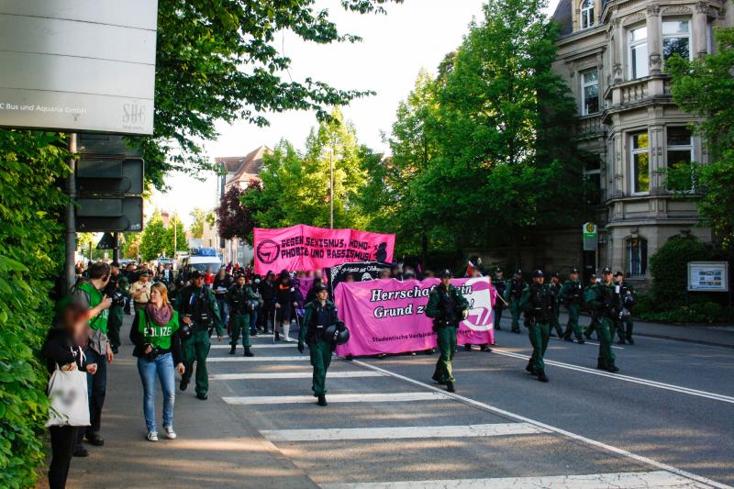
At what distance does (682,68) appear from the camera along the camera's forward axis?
21828 millimetres

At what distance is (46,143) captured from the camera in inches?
224

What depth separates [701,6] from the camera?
26.9m

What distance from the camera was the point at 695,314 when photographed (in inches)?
911

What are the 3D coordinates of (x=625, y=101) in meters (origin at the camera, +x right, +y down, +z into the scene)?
(10.51, -5.82, 28.73)

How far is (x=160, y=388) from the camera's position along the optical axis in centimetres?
1114

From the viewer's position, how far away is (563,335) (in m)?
18.8

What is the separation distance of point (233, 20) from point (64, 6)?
10.1 feet

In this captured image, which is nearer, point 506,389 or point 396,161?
point 506,389

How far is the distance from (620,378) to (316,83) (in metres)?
7.28

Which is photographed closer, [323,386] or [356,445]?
[356,445]

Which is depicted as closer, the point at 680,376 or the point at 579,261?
the point at 680,376

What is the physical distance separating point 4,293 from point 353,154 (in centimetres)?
4881

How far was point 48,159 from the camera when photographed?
664cm

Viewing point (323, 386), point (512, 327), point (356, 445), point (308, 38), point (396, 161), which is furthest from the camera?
point (396, 161)

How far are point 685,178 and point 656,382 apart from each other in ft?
40.3

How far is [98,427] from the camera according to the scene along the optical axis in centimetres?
754

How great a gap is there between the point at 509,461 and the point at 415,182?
3101 centimetres

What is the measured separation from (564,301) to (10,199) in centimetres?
1501

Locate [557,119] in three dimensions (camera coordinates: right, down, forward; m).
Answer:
(9.18, -6.02, 34.06)

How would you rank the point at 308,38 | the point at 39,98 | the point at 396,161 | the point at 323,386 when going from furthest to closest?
the point at 396,161 → the point at 308,38 → the point at 323,386 → the point at 39,98

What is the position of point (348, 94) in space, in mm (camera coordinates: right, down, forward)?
(-338, -2684, 12680)

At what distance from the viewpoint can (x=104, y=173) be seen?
330 inches
